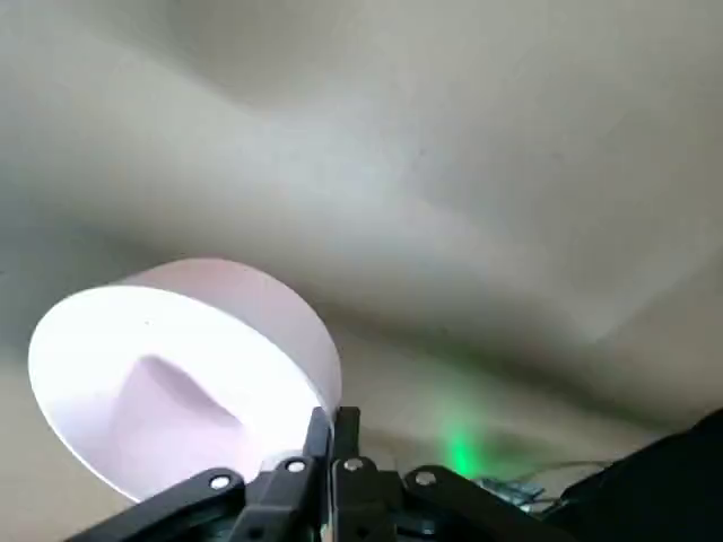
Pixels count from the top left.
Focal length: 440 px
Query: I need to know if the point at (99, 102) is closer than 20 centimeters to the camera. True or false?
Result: false
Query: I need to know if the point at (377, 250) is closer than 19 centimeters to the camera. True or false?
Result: false
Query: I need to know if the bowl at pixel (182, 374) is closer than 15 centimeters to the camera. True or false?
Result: false
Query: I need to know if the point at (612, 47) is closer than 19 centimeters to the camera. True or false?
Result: false
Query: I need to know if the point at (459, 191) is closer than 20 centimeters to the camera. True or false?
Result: false
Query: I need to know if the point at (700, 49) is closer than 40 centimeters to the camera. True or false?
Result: true
